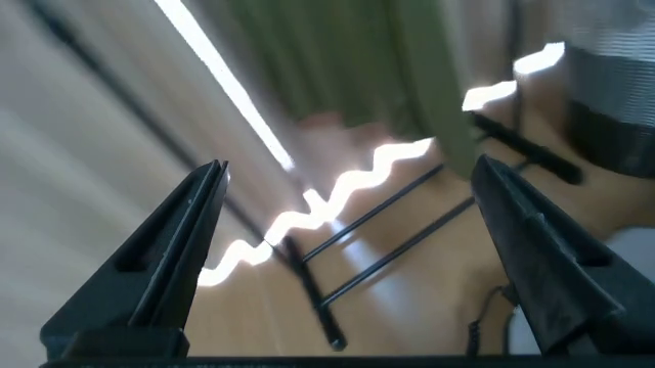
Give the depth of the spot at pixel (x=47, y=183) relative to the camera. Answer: Roughly 811mm.
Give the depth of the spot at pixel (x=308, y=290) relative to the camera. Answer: Roughly 956mm.
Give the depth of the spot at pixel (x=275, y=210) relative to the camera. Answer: Roughly 1122mm.
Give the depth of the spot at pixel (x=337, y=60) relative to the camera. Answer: Roughly 595mm.
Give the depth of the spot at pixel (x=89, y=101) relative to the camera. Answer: Roughly 732mm.
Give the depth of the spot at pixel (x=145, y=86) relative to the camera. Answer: Roughly 748mm.
